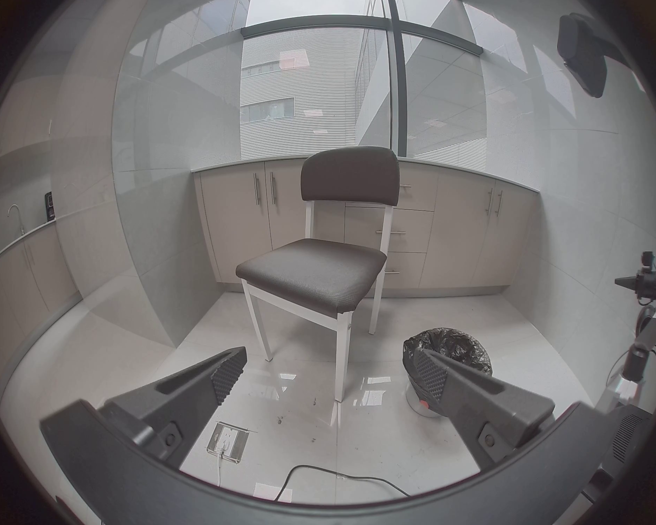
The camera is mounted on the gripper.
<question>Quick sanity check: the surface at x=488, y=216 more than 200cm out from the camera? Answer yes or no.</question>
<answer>No.</answer>
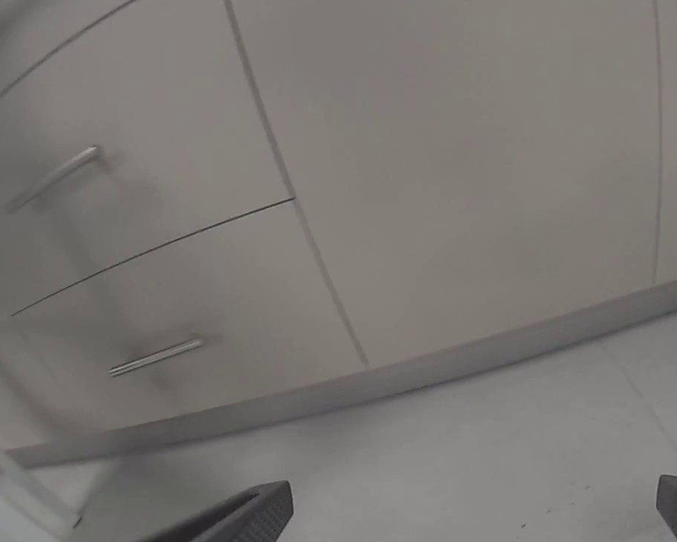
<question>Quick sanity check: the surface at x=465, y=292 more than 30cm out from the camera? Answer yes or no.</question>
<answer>Yes.</answer>
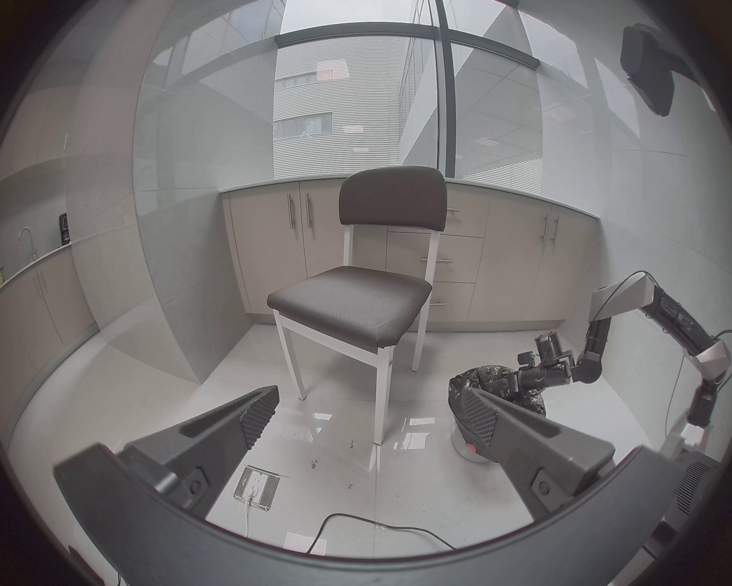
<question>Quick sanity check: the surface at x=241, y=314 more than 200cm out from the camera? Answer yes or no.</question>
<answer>No.</answer>
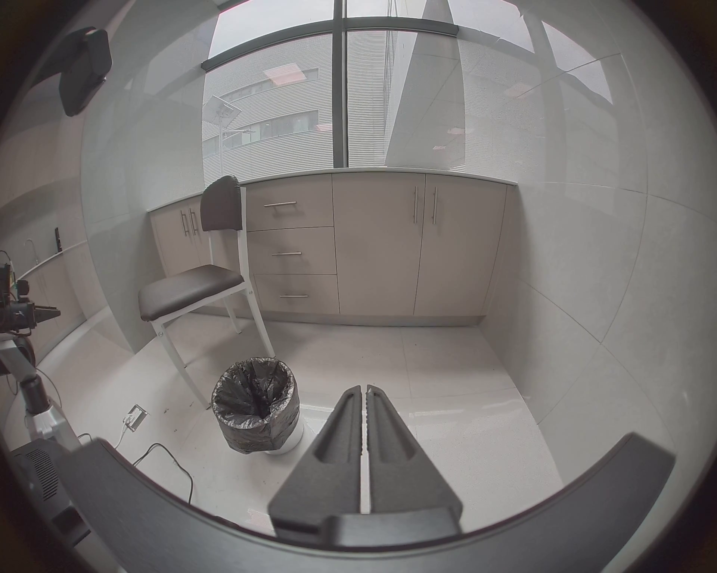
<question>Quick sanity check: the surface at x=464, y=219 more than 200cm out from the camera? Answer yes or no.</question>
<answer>No.</answer>
